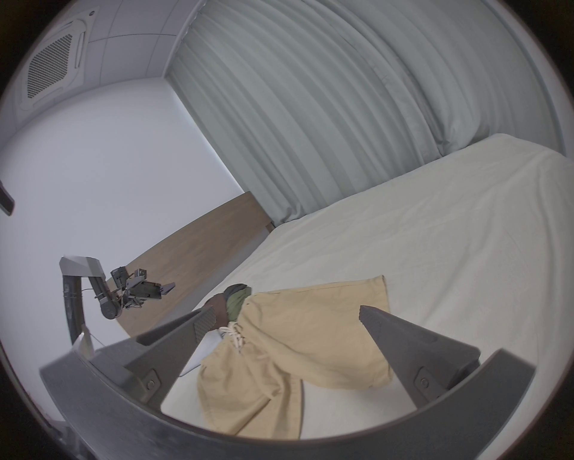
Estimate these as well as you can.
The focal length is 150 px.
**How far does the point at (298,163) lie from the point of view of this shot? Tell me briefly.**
Its depth is about 116 cm.

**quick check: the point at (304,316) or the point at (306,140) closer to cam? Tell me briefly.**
It looks like the point at (304,316) is nearer.

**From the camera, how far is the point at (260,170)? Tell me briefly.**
The camera is 133 cm from the point at (260,170).

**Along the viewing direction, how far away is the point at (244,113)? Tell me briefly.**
Roughly 109 cm from the viewpoint.

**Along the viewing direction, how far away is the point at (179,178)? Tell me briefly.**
The point at (179,178) sits about 114 cm away.

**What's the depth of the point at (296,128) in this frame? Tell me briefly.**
101 cm.

